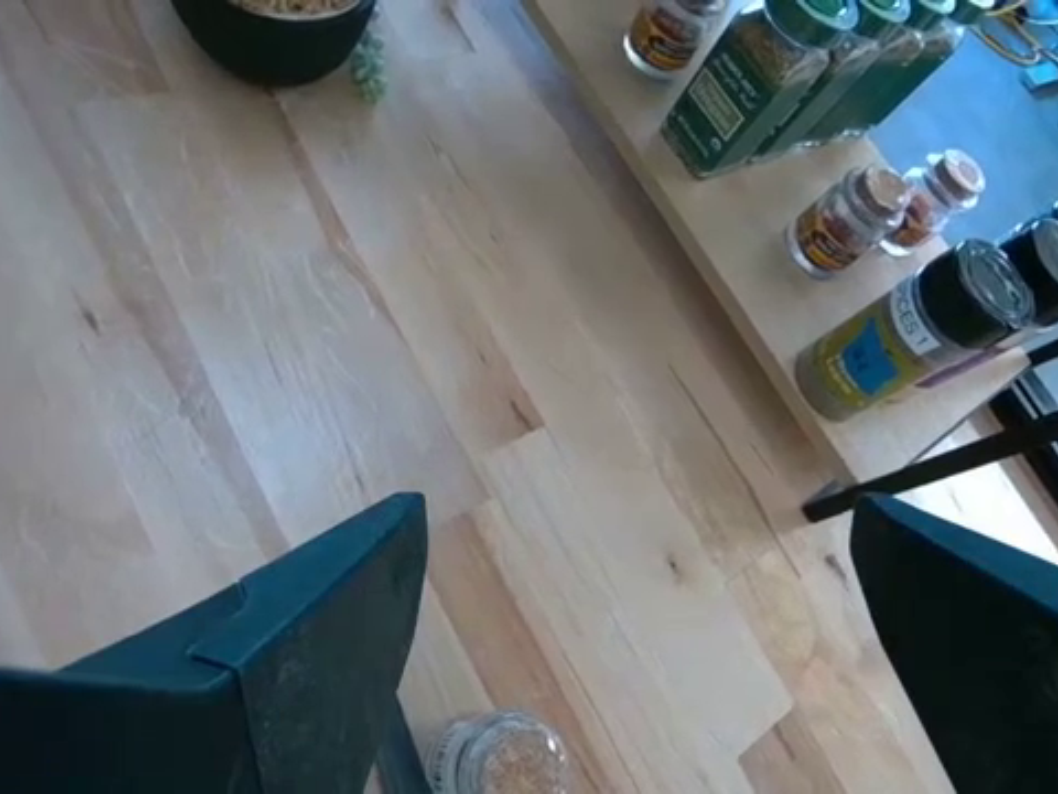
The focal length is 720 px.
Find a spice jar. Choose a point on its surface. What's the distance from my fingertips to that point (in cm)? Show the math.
Where the fingertips would meet: at (643, 519), depth: about 10.9 cm
Spice jar: at (854, 212), depth: about 37.6 cm
Ahead = object depth - fingertip depth = 37.6 - 10.9 = 26.7 cm
Right of the fingertips: about 13.8 cm
Down from the fingertips: about -11.6 cm
Total distance = sqrt(ahead^2 + right^2 + down^2) = sqrt(26.7^2 + 13.8^2 + (-11.6)^2) = 32.2 cm
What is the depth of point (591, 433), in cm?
36.4
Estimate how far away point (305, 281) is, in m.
0.34
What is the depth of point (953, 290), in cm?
29.1
